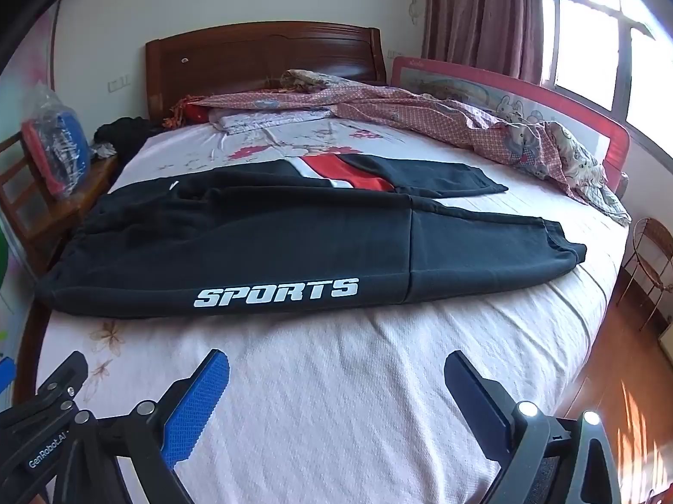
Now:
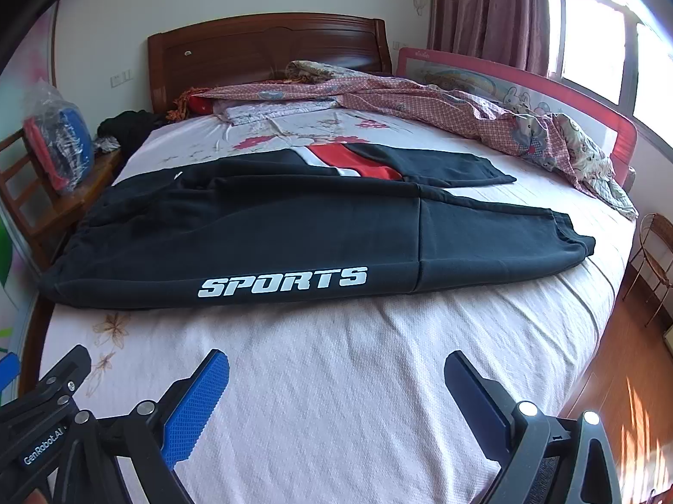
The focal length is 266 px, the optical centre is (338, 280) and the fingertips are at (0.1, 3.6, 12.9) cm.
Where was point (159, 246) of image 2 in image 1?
[155, 255]
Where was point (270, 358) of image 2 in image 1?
[264, 367]
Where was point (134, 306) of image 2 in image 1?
[130, 314]
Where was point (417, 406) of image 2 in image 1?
[407, 413]
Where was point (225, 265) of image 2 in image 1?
[220, 275]
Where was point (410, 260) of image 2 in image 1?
[400, 271]
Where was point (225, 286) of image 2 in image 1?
[220, 297]
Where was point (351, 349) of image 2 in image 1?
[343, 358]
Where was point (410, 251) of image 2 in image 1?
[401, 262]
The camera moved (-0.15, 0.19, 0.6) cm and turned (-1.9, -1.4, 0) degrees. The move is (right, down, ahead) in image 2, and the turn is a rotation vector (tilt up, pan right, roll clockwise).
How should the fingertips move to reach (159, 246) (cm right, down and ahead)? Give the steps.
Match in image 1: (155, 255)
Lens distortion: too large to triangulate
Estimated depth: about 26.3 cm
Right of the camera: about -21.4 cm
Down from the camera: about -4.0 cm
Offset = (right, down, depth) - fingertips = (-21.4, -4.0, 26.3) - (0.1, 3.6, 12.9) = (-21.5, -7.6, 13.4) cm
Between the fingers? no
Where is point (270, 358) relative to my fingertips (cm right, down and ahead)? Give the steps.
Match in image 1: (264, 367)
Lens distortion: small
With the camera's turn undone = (264, 367) rotated by (1.9, 1.4, 0) degrees = (272, 357)
Parallax in x = 272 - 270 = 2 px, too small to triangulate
Estimated depth: about 18.8 cm
Right of the camera: about -5.1 cm
Down from the camera: about 5.9 cm
Offset = (right, down, depth) - fingertips = (-5.1, 5.9, 18.8) - (0.1, 3.6, 12.9) = (-5.2, 2.3, 5.9) cm
Between the fingers? no
